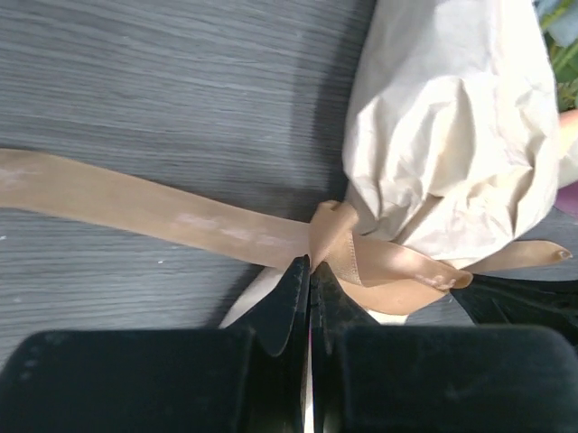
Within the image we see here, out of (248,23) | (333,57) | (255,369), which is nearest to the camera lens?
(255,369)

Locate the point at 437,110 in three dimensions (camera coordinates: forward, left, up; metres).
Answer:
(0.172, -0.068, 0.048)

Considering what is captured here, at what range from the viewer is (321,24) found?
0.209 m

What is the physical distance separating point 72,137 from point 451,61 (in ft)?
0.556

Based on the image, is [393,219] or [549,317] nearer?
[393,219]

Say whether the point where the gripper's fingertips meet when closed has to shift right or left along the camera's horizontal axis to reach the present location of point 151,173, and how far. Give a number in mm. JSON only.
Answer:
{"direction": "left", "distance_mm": 74}

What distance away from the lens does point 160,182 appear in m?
0.198

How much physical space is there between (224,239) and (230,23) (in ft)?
0.360

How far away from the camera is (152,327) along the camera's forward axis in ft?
0.709

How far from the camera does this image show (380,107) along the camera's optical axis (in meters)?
0.179

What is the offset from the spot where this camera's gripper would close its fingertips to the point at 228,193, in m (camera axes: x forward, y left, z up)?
(0.065, 0.039, 0.031)

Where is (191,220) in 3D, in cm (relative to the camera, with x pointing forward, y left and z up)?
(20.6, 5.0, -0.2)

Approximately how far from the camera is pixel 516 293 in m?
0.249

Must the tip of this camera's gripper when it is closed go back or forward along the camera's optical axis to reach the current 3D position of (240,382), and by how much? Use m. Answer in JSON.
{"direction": "back", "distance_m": 0.114}

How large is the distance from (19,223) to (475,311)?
0.927ft

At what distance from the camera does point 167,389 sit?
0.032 meters

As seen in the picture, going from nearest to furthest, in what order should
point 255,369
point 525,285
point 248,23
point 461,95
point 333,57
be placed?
point 255,369
point 461,95
point 248,23
point 333,57
point 525,285

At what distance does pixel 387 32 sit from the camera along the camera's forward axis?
7.27 inches

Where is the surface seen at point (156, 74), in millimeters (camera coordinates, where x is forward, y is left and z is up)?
(185, 61, 66)

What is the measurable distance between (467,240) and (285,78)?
129 millimetres

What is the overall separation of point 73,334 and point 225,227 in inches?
6.97

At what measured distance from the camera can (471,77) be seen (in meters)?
0.164

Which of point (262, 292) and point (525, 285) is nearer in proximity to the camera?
point (262, 292)

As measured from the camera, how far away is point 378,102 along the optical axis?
0.179 metres

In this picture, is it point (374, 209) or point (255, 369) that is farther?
point (374, 209)

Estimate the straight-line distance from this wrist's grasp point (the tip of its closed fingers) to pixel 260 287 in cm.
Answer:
8.5

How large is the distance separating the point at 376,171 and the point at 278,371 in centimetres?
15.8
